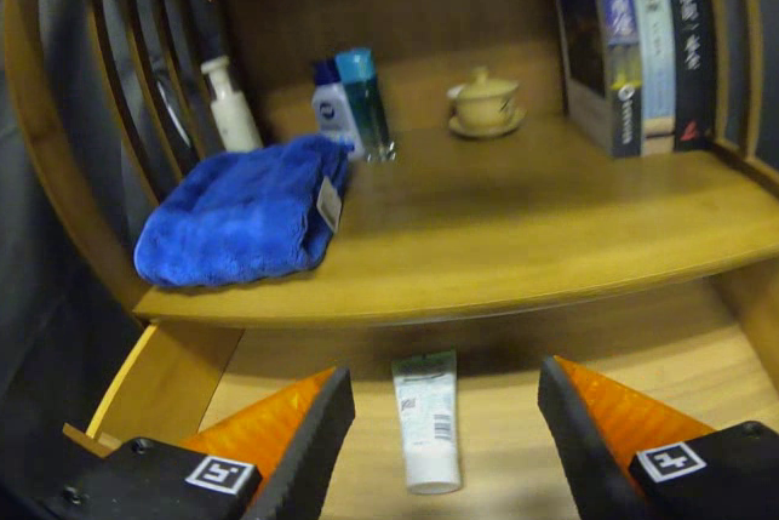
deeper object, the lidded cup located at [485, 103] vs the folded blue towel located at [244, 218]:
lidded cup
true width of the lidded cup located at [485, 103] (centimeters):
7.1
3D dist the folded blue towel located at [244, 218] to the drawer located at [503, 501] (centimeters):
30.2
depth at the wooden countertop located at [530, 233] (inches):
11.0
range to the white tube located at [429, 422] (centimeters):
24.7
